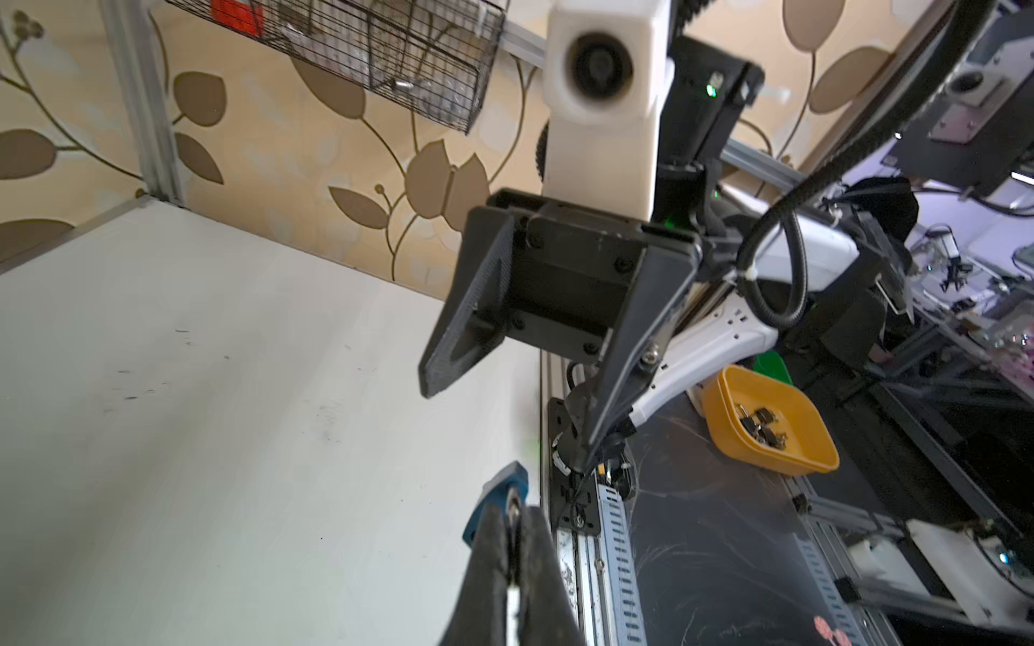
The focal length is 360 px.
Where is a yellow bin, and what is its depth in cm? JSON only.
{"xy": [788, 405], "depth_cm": 76.2}
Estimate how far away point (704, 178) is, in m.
0.214
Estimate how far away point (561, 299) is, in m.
0.181
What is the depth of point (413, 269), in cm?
74.3
